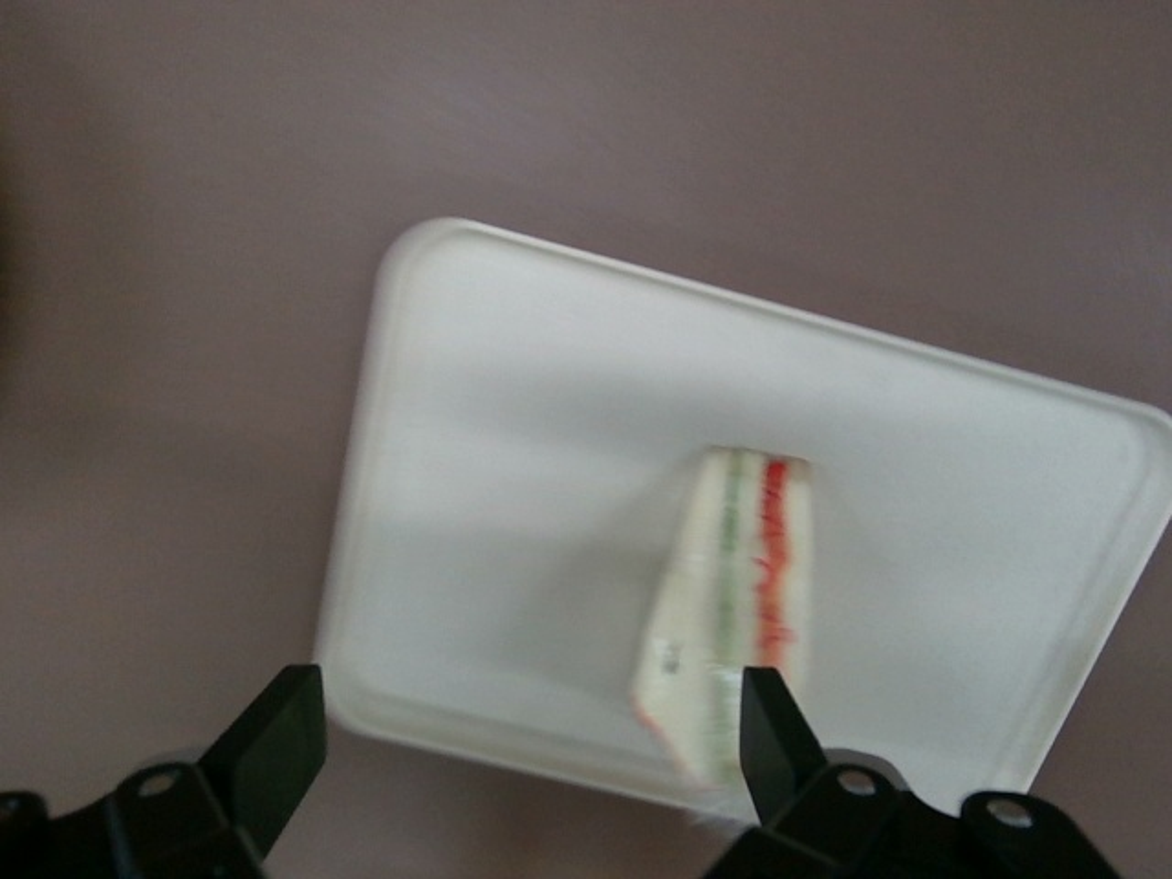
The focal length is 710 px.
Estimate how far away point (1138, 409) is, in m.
0.322
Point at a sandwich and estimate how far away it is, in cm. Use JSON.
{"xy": [733, 586], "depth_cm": 33.9}
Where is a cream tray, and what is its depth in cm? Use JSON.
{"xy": [515, 422], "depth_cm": 33.1}
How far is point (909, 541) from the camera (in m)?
0.342
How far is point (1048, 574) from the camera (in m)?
0.344
